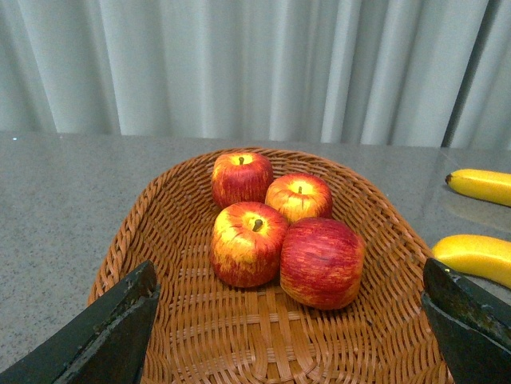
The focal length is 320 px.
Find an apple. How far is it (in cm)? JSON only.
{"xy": [323, 254], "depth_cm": 22.4}
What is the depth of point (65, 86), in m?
0.599
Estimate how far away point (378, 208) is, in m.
0.303
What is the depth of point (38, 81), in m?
0.621
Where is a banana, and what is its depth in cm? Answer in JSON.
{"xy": [481, 184], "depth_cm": 43.4}
